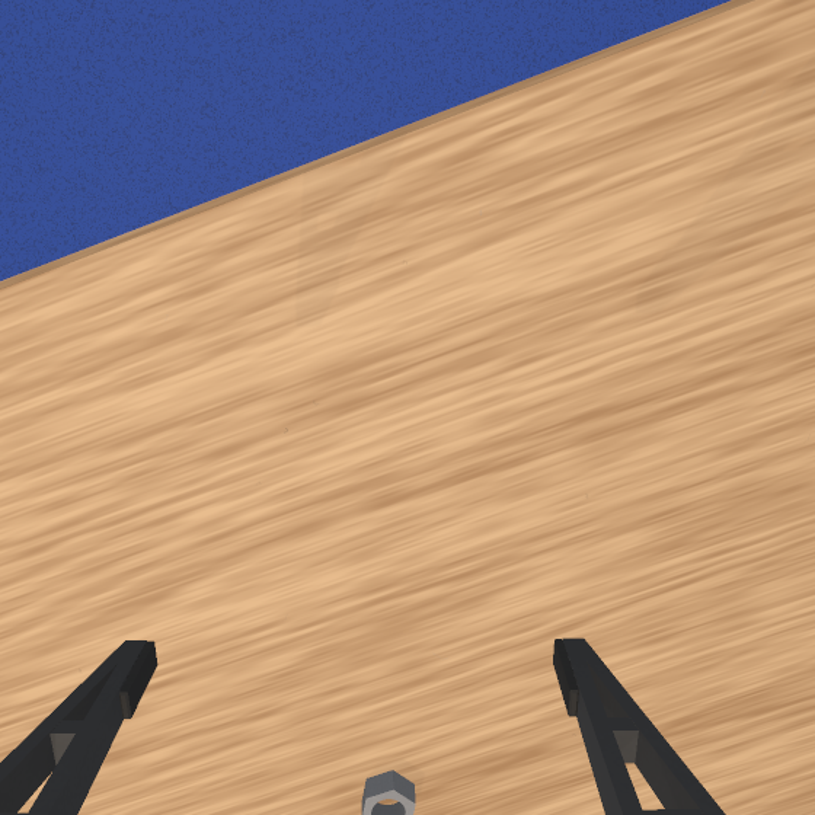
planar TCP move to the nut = right by 0.004 m, then down by 0.101 m
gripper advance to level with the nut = 0.067 m
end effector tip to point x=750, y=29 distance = 0.171 m
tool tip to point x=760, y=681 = 0.163 m
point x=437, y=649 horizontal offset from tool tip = right by 0.019 m
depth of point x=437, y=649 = 0.229 m
